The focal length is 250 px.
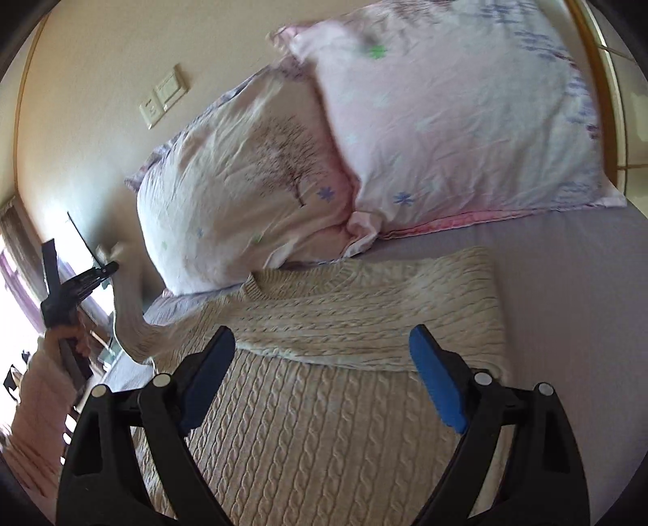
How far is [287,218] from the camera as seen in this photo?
373 mm

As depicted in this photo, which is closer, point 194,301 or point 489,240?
point 489,240

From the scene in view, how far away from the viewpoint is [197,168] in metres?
0.346

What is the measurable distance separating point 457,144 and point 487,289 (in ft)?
0.541

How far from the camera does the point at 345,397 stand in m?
0.210

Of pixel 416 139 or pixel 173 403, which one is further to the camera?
pixel 416 139

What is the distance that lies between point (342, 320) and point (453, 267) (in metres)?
0.143

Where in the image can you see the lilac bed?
(566, 304)

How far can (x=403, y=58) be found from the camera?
0.630ft

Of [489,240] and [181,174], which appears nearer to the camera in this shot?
[489,240]

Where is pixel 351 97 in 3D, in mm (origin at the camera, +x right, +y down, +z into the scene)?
(40, -206, 256)

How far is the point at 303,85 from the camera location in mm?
281

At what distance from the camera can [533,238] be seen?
22.9 centimetres

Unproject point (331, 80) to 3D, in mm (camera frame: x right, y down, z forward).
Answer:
(15, -237, 259)

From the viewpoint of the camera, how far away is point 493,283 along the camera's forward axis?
0.705 feet

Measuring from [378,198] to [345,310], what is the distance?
0.159 meters

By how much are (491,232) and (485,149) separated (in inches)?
4.34

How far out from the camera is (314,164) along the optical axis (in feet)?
1.103
